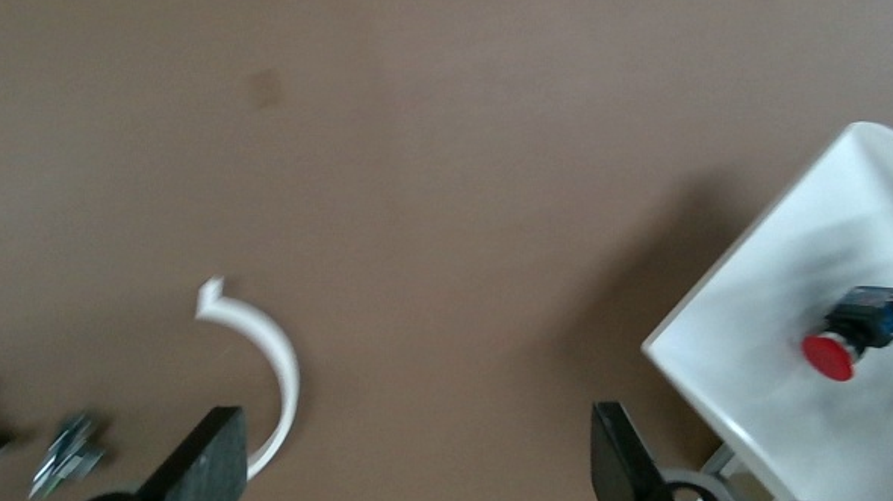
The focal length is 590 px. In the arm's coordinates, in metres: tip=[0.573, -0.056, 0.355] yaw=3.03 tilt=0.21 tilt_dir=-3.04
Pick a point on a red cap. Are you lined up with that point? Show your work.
Red cap: pixel (825, 348)
Where the gripper would land: (364, 250)
Gap right in the image ≈ 0.337 m
Gap up in the image ≈ -0.071 m
Image right, in the arm's axes = (cos(yaw), sin(yaw)) = (cos(3.03), sin(3.03)) = (-0.994, 0.111)
Image up, in the arm's axes = (-sin(yaw), cos(yaw)) = (-0.111, -0.994)
Move = gap right × image right + gap up × image up = 0.337 × (-0.994, 0.111) + (-0.071) × (-0.111, -0.994) = (-0.327, 0.108) m
New position = tip + move = (0.573, -0.056) + (-0.327, 0.108) = (0.246, 0.052) m
Distance to move = √((-0.327)² + 0.108²) = 0.344 m
Lined up (within 0.02 m)? 0.344 ≥ 0.02, so no
